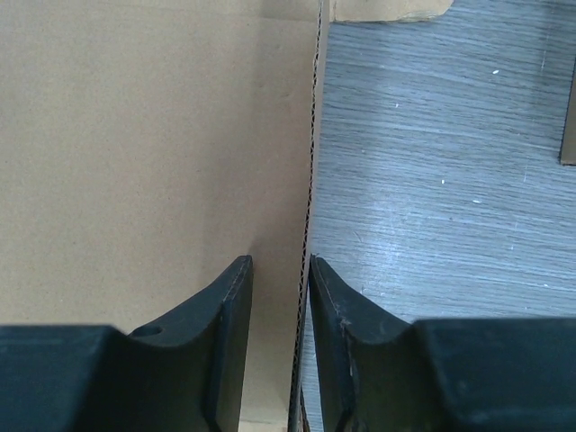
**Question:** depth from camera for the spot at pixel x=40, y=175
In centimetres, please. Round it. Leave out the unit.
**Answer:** 18

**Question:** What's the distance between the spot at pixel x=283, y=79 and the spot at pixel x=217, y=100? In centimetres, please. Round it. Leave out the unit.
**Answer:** 3

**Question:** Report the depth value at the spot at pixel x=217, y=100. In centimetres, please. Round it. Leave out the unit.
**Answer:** 17

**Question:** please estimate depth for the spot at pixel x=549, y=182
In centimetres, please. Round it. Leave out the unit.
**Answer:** 18

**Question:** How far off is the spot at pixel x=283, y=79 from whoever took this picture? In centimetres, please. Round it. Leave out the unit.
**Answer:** 17

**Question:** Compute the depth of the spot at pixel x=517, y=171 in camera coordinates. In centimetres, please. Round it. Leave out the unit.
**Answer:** 18

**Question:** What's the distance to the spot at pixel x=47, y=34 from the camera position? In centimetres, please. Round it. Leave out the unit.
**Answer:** 17

